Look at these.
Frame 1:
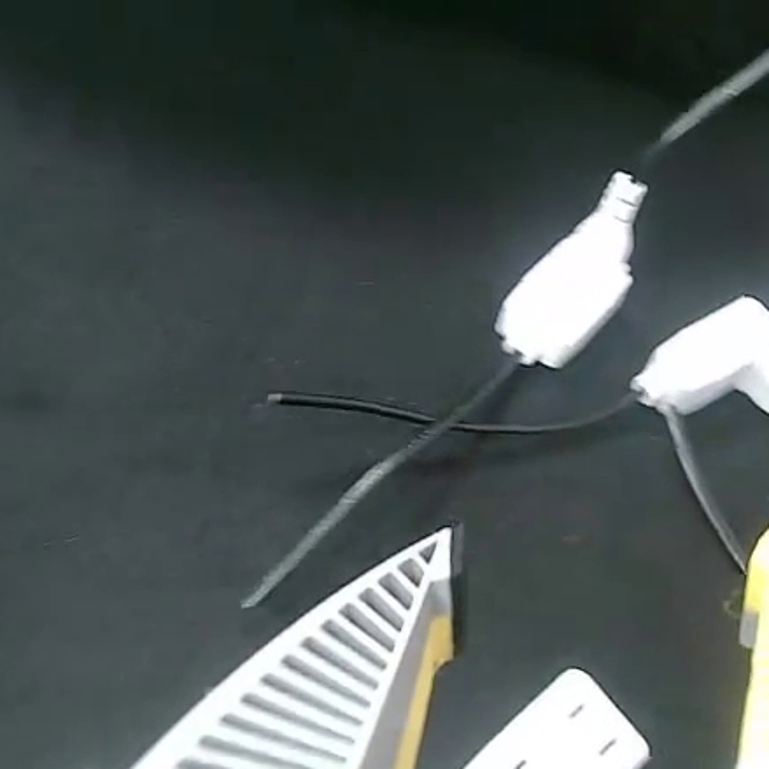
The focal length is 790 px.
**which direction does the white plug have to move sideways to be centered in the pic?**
left

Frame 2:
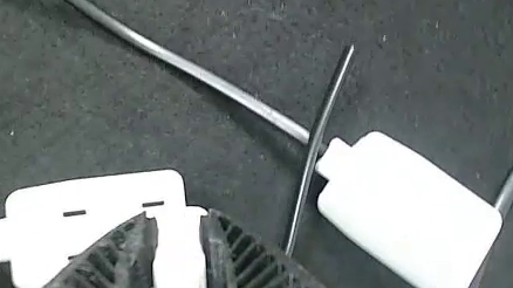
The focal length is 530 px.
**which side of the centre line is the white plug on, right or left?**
right

